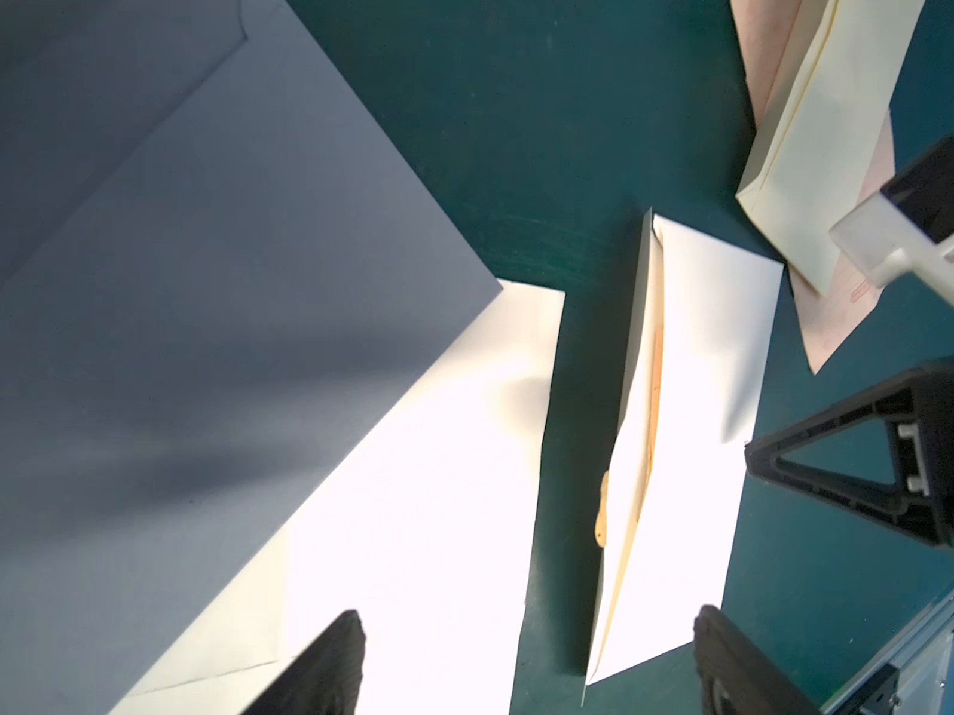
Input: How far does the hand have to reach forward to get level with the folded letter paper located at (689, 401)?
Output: 127 mm
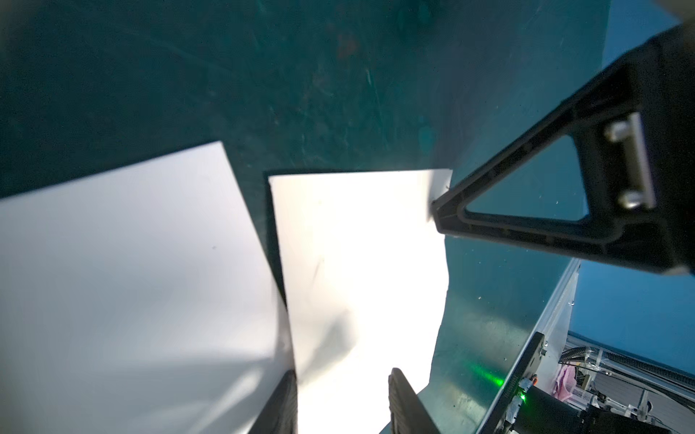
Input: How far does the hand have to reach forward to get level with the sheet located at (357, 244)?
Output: 29 mm
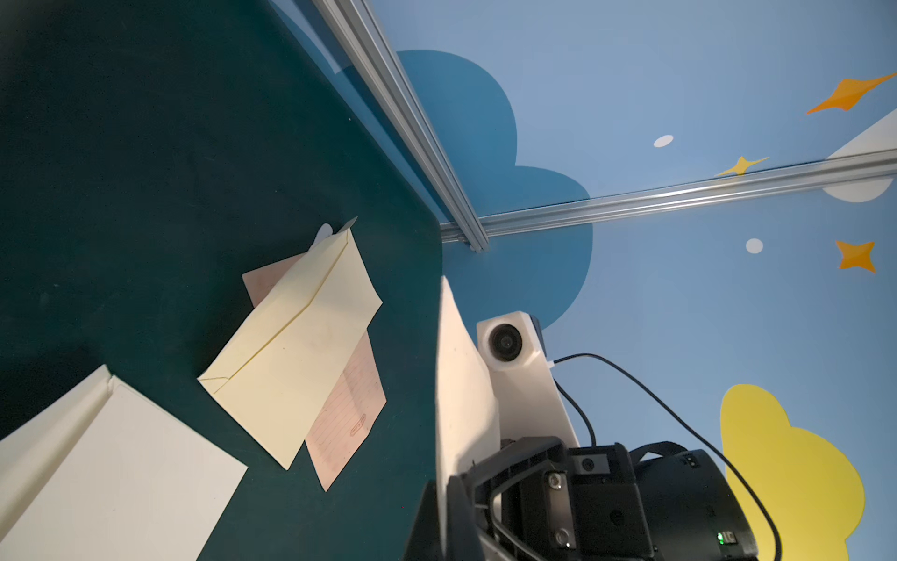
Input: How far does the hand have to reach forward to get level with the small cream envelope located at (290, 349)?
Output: 166 mm
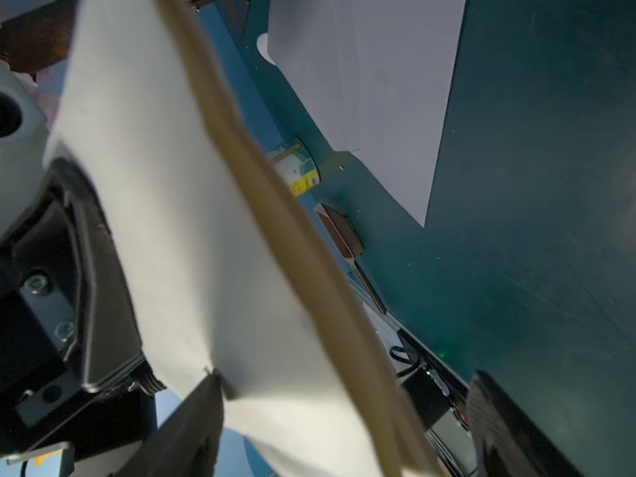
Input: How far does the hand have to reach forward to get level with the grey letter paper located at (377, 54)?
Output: 179 mm
